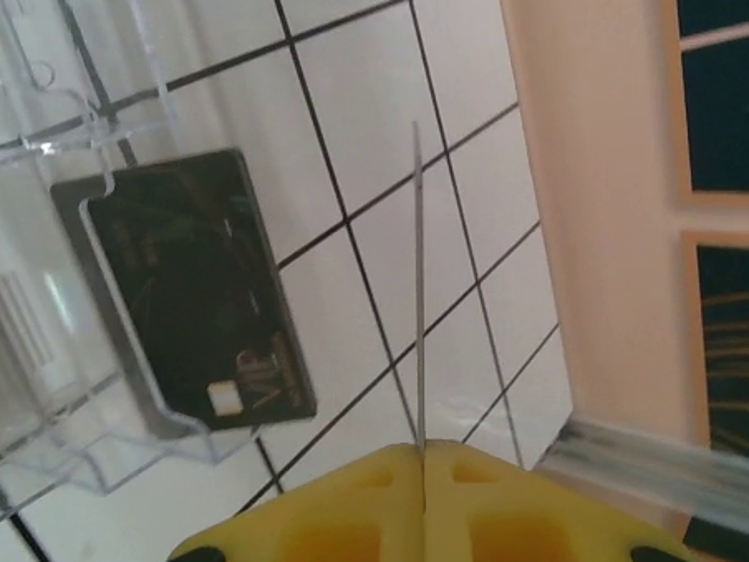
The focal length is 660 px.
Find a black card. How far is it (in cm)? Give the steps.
Location: (179, 231)
Endpoints: (106, 324), (276, 273)
Size in pixels = sqrt((276 - 106)^2 + (324 - 273)^2) = 177 px
True size: about 5.0 cm
Distance = focal length * true size / size in pixels = 660 * 5.0 / 177 = 18.6 cm
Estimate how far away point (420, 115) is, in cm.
40.3
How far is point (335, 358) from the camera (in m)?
0.363
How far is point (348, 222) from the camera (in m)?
0.364
